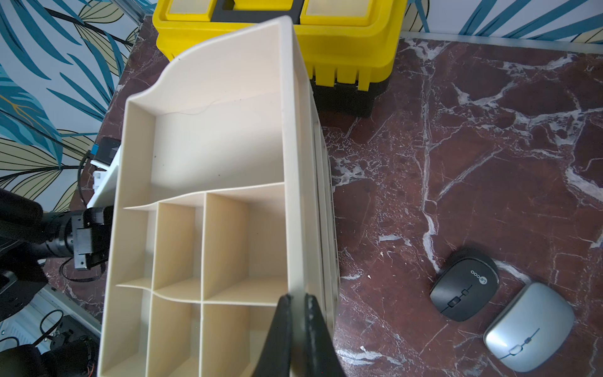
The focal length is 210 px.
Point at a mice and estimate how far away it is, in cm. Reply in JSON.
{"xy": [464, 283], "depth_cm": 29.2}
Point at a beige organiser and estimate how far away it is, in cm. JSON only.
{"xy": [291, 131], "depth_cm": 10.0}
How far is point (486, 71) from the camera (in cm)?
35.2
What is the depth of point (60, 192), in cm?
58.6
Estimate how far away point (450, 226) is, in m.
0.330
